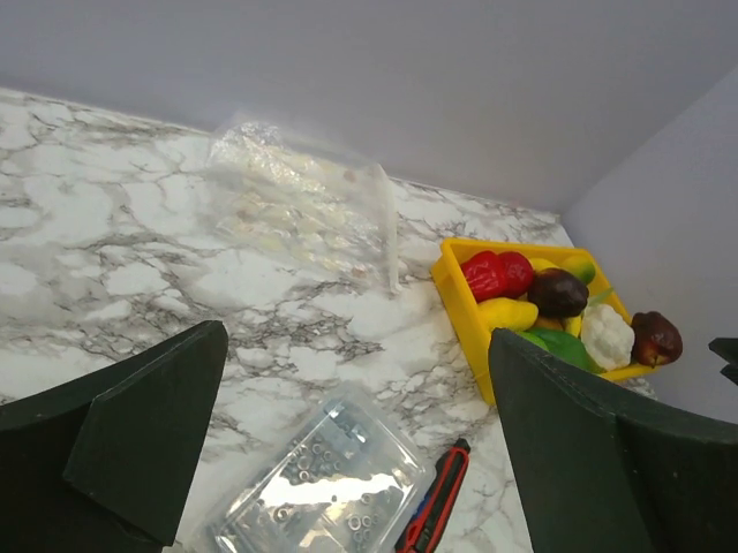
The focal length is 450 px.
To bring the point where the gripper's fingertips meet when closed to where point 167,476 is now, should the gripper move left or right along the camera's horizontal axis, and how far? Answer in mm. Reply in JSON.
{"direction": "left", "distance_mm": 44}

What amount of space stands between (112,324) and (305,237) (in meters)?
0.261

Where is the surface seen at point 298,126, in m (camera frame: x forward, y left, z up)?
(0.674, 0.111, 0.233)

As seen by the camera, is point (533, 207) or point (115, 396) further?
point (533, 207)

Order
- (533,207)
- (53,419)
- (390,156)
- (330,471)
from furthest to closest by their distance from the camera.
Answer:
(533,207)
(390,156)
(330,471)
(53,419)

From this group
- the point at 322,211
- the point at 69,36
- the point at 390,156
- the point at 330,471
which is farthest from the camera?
the point at 390,156

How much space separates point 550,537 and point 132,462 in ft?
0.294

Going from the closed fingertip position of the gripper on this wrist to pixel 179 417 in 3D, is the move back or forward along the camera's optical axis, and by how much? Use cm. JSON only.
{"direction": "back", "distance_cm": 3.4}

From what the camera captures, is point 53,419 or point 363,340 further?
point 363,340

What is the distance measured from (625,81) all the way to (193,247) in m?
0.727

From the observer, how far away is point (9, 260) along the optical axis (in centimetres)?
41.7

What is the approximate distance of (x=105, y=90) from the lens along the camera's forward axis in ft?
1.845

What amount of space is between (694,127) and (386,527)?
2.831ft

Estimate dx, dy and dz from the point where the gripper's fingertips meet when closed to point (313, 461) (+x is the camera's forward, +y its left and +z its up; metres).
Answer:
(0.293, 0.052, -0.157)

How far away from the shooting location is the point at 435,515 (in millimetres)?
458

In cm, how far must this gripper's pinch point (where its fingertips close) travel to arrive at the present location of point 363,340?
41.7

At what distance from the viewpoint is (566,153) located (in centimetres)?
86.3

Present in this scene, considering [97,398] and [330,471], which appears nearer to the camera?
[97,398]

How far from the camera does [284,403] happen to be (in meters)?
0.468

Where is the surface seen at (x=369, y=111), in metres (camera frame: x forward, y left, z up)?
(0.681, 0.004, 0.258)

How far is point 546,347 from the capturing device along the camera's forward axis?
0.592m

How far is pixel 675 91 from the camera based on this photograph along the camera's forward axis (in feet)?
2.589

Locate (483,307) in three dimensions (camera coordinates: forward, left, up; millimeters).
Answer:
(632, -156, -35)

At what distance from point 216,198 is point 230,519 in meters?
0.374

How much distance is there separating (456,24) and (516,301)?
1.274 ft

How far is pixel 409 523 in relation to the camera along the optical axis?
0.440 meters

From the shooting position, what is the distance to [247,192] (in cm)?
60.8
